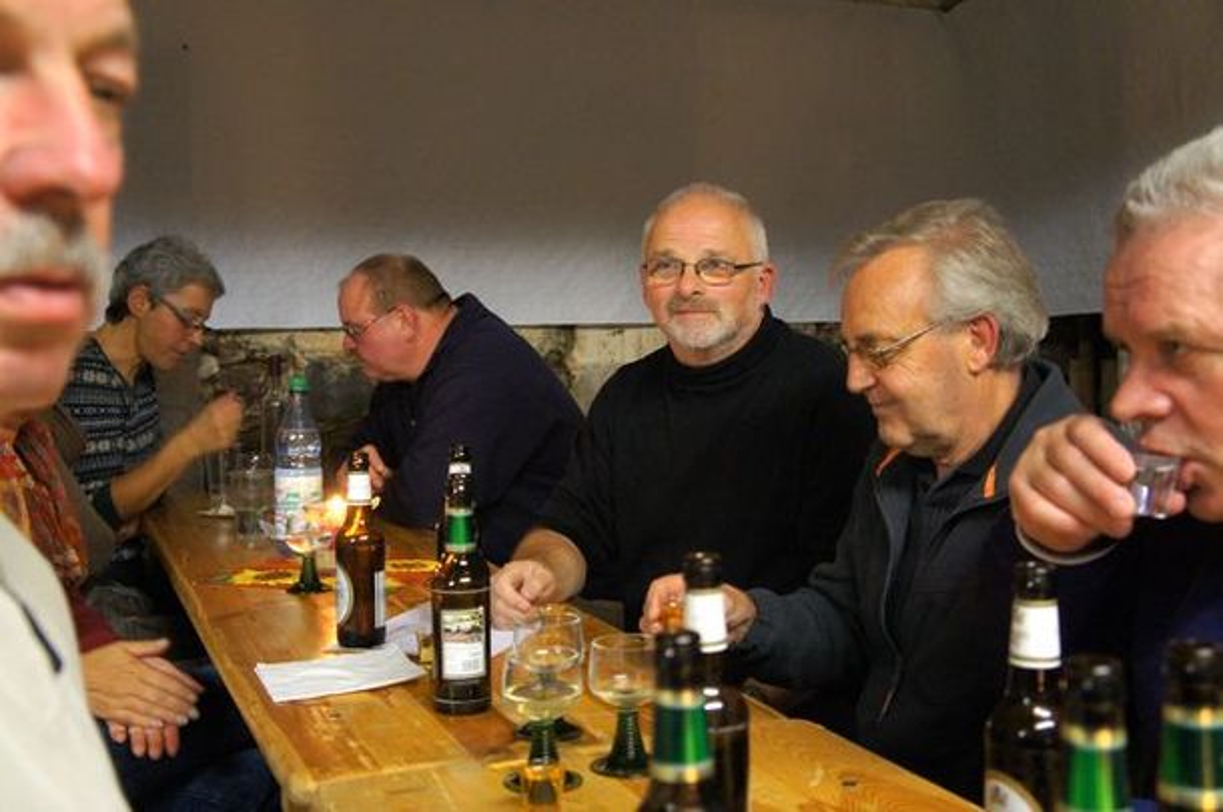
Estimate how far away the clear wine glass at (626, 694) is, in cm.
137.3
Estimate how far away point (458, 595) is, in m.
1.576
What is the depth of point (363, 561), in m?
1.905
